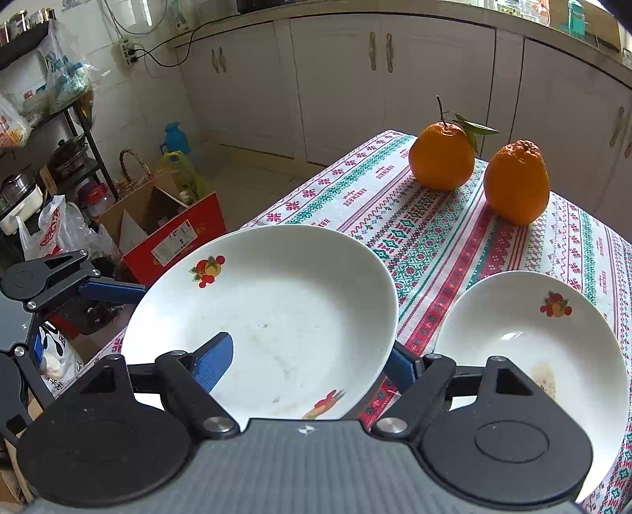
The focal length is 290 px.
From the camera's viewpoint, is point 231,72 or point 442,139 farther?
point 231,72

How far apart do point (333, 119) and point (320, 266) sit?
3.456 feet

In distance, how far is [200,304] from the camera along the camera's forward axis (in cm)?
19.6

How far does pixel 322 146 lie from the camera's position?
1191 mm

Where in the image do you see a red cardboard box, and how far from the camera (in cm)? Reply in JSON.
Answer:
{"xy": [173, 237], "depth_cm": 70.4}

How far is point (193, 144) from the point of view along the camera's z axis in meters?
1.54

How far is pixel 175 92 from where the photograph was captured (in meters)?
1.34

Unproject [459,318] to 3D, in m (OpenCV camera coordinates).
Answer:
(0.101, 0.031, 0.174)

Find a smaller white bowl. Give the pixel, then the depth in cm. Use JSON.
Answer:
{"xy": [525, 336], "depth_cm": 18.3}

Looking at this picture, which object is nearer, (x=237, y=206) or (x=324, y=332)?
(x=324, y=332)

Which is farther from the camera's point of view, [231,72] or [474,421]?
[231,72]

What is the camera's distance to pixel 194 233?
0.75 metres

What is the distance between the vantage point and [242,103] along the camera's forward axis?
4.137 ft

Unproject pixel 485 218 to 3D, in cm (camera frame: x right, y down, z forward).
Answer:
(19.6, -5.8, 27.7)

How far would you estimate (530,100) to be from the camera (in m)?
0.55

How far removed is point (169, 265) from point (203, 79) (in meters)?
1.16

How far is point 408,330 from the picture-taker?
20.3cm

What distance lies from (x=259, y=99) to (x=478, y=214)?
1233mm

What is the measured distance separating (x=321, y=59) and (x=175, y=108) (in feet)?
3.21
